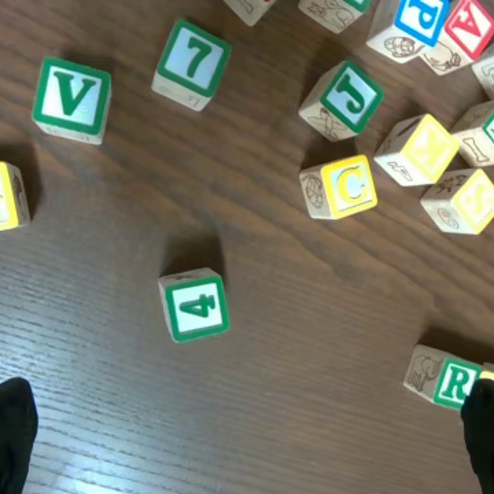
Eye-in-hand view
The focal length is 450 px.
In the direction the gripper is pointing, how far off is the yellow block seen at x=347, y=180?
In the pointing direction, the distance still to close between the jaws and the yellow block seen at x=347, y=180 is 0.167 metres.
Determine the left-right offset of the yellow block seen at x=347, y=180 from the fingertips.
The left/right displacement of the yellow block seen at x=347, y=180 relative to the tool tip is 0.057 metres right.
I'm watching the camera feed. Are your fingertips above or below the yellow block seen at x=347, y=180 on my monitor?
The fingertips appear below the yellow block seen at x=347, y=180 in the frame.
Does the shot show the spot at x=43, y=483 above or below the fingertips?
In the shot, the spot at x=43, y=483 is below the fingertips.
